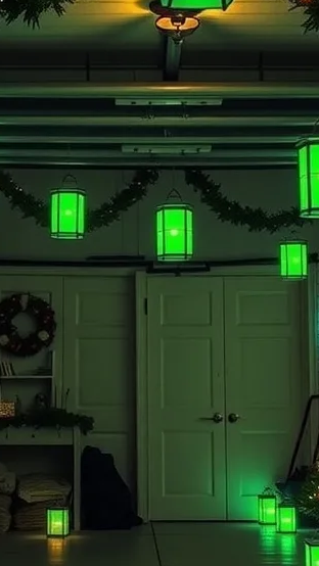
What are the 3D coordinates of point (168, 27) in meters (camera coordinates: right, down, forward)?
(0.05, -1.43, 5.73)

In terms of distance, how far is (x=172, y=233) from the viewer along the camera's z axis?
7414mm

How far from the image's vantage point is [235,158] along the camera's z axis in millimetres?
8069

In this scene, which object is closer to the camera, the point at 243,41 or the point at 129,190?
the point at 243,41

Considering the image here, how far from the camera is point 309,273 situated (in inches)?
374

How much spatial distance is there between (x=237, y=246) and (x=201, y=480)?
2232 millimetres

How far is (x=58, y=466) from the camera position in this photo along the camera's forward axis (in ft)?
30.0

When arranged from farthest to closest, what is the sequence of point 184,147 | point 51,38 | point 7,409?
point 7,409, point 184,147, point 51,38

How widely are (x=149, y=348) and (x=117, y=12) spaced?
4278 millimetres

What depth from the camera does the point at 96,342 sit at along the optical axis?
372 inches

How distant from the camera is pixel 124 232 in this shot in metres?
9.56

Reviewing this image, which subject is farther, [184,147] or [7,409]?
[7,409]

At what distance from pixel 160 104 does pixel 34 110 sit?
806mm

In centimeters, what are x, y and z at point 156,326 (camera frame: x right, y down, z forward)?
(-2, 41, 946)

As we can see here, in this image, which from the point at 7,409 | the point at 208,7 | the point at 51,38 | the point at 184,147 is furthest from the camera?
the point at 7,409

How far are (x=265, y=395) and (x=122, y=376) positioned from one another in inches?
53.3

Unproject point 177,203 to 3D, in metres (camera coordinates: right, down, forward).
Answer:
(0.13, -0.58, 7.46)

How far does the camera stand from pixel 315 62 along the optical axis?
6575 mm

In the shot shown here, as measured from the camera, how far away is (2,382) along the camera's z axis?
9215 mm

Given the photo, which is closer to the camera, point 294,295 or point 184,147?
point 184,147

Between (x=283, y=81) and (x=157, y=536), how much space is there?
155 inches

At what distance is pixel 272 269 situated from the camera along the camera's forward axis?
9.52 meters

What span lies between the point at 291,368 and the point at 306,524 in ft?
4.98
